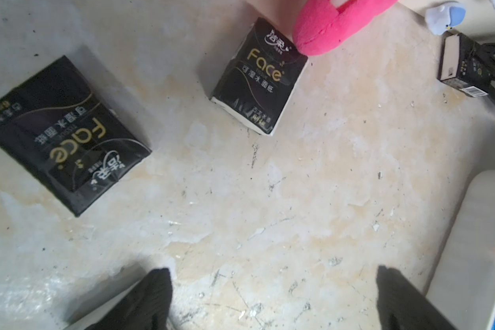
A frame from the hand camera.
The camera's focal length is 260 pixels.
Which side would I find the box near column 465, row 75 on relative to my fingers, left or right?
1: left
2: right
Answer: 2
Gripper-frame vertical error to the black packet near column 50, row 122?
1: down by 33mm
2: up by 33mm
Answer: 2
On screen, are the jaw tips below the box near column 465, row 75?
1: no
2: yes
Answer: 2
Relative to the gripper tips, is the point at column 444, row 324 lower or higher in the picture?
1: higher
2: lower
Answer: 2
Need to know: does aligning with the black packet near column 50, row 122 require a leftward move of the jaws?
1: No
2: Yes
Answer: 2
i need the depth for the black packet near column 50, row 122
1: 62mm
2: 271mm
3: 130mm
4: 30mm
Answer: 3
